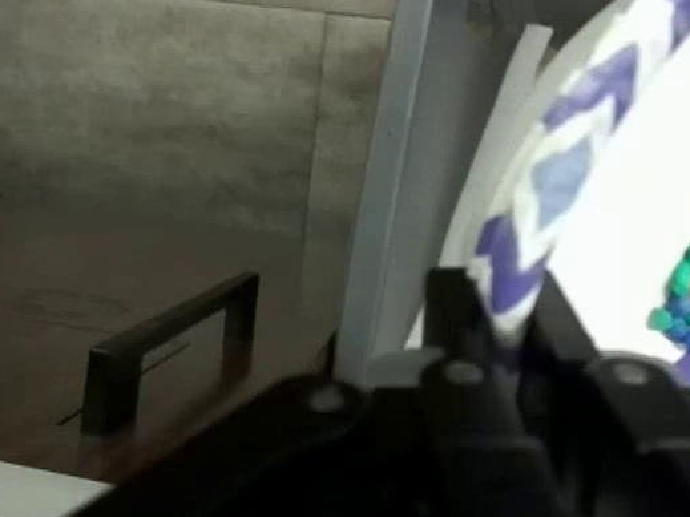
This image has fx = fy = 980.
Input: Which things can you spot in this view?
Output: I can see a patterned plate held by a black gripper, a dark handle on a brown surface, grey tile-like panels and a grey upright edge.
Input: does the plate at (648,164) exceed 300 millimeters in distance from the camera
Output: No.
Input: What's the camera's distance to the point at (380,152)?
Output: Roughly 555 millimeters.
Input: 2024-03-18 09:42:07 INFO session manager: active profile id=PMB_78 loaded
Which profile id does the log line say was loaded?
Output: The loaded profile id is PMB_78.
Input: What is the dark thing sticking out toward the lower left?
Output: A black bar handle
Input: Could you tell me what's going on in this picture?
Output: A black gripper is holding the rim of a white plate with a purple and blue pattern, near a brown surface with a dark handle.
